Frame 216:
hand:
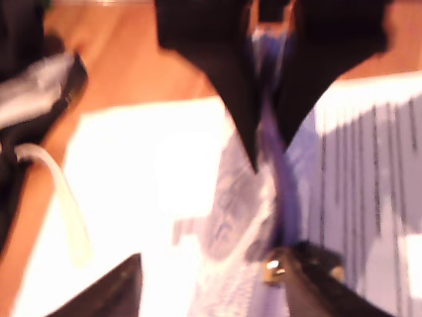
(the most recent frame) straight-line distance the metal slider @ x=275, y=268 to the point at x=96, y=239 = 18.8 cm
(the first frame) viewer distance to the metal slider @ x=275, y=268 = 16.3 cm
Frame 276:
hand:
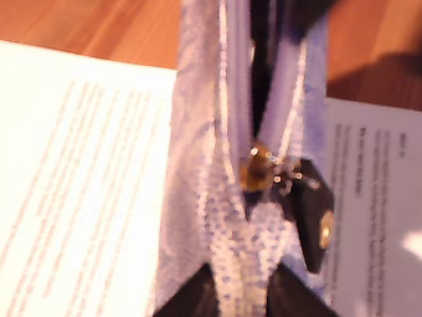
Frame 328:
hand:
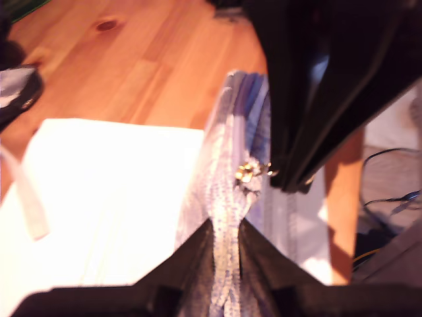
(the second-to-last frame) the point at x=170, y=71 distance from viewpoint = 32.0 cm
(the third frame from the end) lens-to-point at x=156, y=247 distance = 29.6 cm
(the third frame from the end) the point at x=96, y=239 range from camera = 31.7 cm
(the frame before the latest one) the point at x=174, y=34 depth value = 33.5 cm
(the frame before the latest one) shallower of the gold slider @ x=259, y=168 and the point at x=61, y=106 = the gold slider @ x=259, y=168
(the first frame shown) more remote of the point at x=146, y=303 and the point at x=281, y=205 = the point at x=146, y=303
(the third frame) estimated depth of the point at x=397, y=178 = 121.4 cm
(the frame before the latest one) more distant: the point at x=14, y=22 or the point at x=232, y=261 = the point at x=14, y=22
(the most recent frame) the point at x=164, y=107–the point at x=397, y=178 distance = 119.1 cm
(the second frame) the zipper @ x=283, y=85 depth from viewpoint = 13.2 cm
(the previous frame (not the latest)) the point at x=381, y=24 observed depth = 34.2 cm
